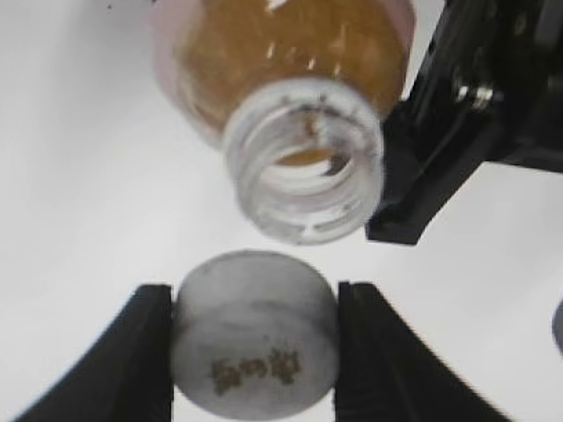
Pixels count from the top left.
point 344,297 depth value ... 4 inches
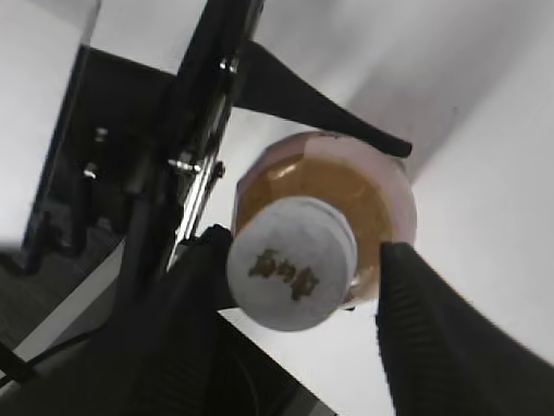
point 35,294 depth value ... 54 inches
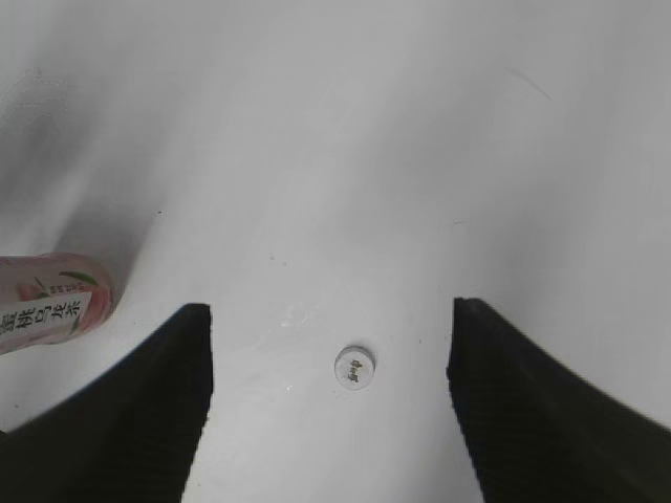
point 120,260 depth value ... 16 inches
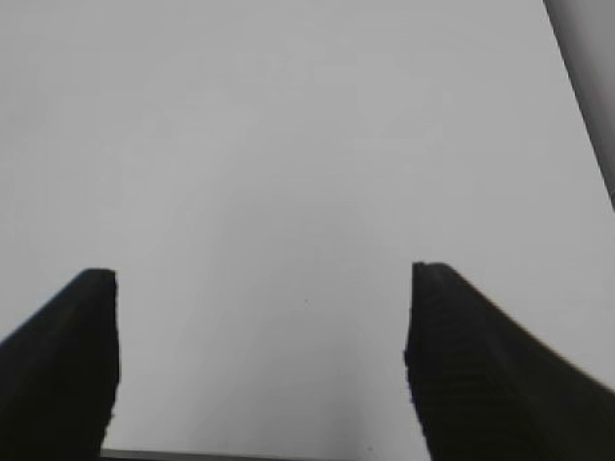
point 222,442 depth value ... 13 inches
